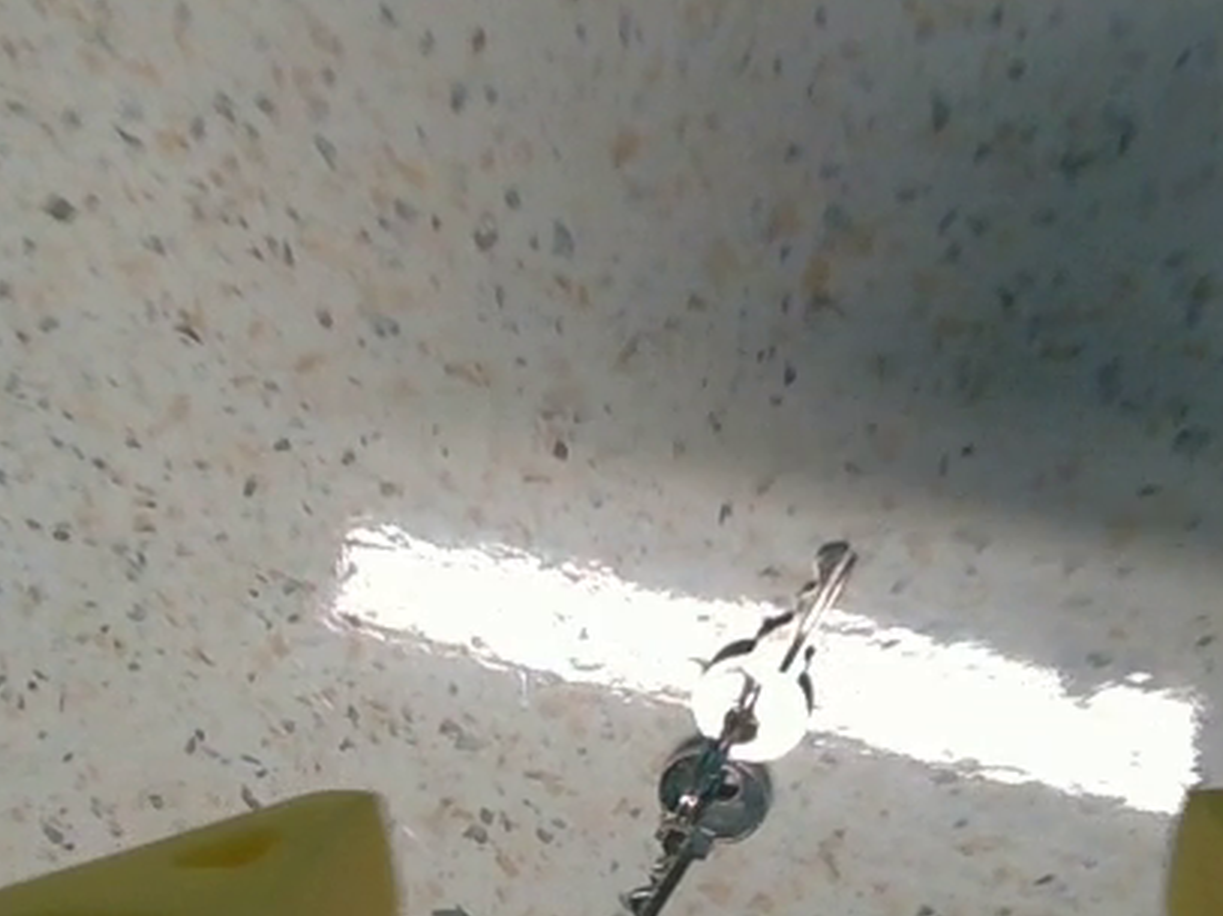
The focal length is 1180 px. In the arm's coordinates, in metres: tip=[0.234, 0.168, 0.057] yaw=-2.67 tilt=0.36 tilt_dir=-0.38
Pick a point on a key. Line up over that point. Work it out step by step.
Key: pixel (743, 731)
Going straight down, the gripper lands at: (875, 625)
Error right in the picture ≈ -0.017 m
Error up in the picture ≈ -0.016 m
Picture right, in the arm's axes = (cos(yaw), sin(yaw)) = (cos(-2.67), sin(-2.67)) = (-0.891, -0.454)
Picture up, in the arm's axes = (-sin(yaw), cos(yaw)) = (0.454, -0.891)
Move = error right · picture right + error up · picture up = -0.017 · (-0.891, -0.454) + (-0.016) · (0.454, -0.891) = (0.008, 0.022) m
New position = tip + move = (0.234, 0.168) + (0.008, 0.022) = (0.242, 0.190) m
Distance to move = √(0.008² + 0.022²) = 0.023 m
Lined up to begin with (within 0.02 m)? 0.023 ≥ 0.02, so no
